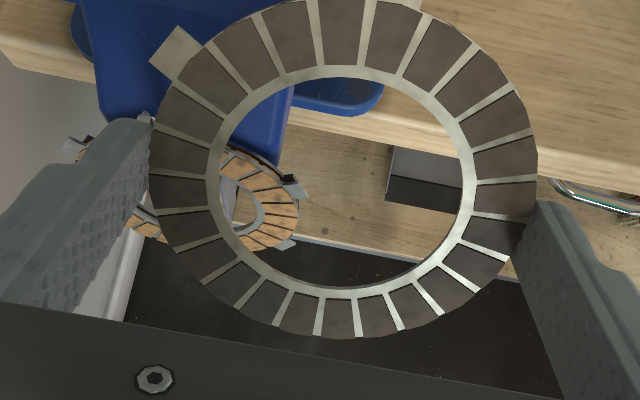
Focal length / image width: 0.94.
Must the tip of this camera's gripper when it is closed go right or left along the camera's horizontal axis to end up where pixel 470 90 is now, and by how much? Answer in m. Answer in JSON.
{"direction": "right", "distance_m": 0.031}

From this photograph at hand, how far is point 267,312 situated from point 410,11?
0.322 feet

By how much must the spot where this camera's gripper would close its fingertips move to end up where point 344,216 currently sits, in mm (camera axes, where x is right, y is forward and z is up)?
(34, 808, -29)

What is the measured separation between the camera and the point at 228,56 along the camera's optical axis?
0.144 metres

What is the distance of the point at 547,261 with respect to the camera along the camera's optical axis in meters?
0.146

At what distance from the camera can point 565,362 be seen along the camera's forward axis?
12.9 centimetres

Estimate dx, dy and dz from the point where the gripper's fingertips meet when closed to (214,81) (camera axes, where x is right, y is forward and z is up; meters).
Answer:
(-0.031, -0.018, 0.027)

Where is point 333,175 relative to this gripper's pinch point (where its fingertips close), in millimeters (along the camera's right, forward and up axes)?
(17, 824, 38)

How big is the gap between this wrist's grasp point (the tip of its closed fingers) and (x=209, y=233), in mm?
39

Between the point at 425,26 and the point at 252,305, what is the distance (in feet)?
0.315

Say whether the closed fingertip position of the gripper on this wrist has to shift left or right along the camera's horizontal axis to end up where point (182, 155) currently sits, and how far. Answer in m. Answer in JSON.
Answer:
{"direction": "left", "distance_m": 0.041}

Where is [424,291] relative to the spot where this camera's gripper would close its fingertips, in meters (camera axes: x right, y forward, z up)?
(0.026, 0.014, -0.029)

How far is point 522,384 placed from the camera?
1.178 m

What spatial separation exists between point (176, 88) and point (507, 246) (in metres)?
0.098

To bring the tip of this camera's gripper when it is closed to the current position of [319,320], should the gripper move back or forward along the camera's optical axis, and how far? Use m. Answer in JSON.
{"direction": "forward", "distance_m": 0.022}

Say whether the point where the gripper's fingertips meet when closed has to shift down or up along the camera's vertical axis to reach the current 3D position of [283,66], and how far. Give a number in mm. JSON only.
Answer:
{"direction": "up", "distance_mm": 30}

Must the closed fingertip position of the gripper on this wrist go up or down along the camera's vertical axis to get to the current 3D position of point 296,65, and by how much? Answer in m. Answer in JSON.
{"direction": "up", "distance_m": 0.030}

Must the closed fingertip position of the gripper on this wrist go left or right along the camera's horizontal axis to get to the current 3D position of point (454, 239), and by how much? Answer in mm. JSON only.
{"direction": "right", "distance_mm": 32}

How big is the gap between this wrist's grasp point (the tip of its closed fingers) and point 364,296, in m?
0.036

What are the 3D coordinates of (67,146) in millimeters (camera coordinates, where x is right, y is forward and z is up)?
(-106, 253, 22)
